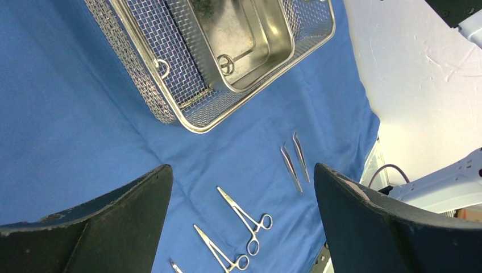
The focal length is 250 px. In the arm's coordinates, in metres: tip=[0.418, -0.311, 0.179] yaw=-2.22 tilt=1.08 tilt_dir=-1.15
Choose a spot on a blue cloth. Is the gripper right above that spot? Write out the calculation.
Blue cloth: at (84, 139)
Where the gripper would land: (143, 155)
Offset right in the image ≈ -0.056 m
Offset up in the image ≈ 0.018 m
Image right, in the arm's axes = (cos(yaw), sin(yaw)) = (cos(-2.22), sin(-2.22)) = (-0.605, -0.797)
Image up, in the arm's axes = (-sin(yaw), cos(yaw)) = (0.797, -0.605)
Move = offset right * image right + offset up * image up = -0.056 * (-0.605, -0.797) + 0.018 * (0.797, -0.605) = (0.048, 0.034) m
Target = tip + move = (0.418, -0.311) + (0.048, 0.034) = (0.466, -0.277) m
Length of the move = sqrt(0.048^2 + 0.034^2) = 0.059 m
Lined up (within 0.02 m)? 0.059 >= 0.02, so no
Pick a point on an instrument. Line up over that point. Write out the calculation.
Instrument: at (260, 224)
Where the gripper would land: (143, 155)
Offset right in the image ≈ 0.189 m
Offset up in the image ≈ -0.124 m
Image right, in the arm's axes = (cos(yaw), sin(yaw)) = (cos(-2.22), sin(-2.22)) = (-0.605, -0.797)
Image up, in the arm's axes = (-sin(yaw), cos(yaw)) = (0.797, -0.605)
Move = offset right * image right + offset up * image up = 0.189 * (-0.605, -0.797) + (-0.124) * (0.797, -0.605) = (-0.213, -0.076) m
Target = tip + move = (0.418, -0.311) + (-0.213, -0.076) = (0.205, -0.387) m
Length of the move = sqrt((-0.213)^2 + (-0.076)^2) = 0.226 m
Already lined up (within 0.02 m)? 0.226 >= 0.02, so no
